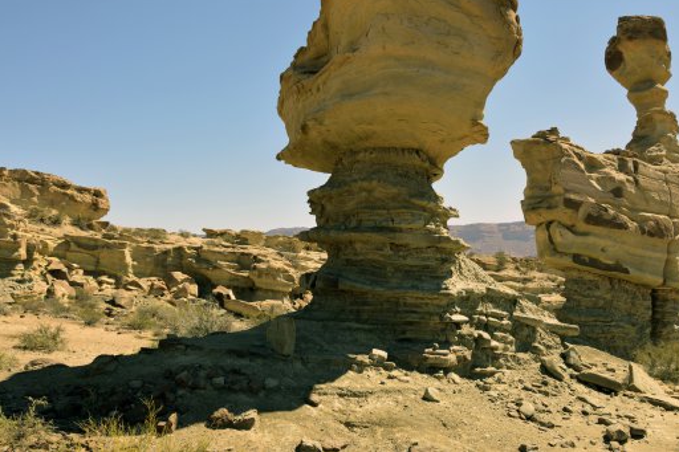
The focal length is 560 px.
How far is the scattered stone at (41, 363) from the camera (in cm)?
632.0
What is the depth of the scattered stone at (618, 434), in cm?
571.1
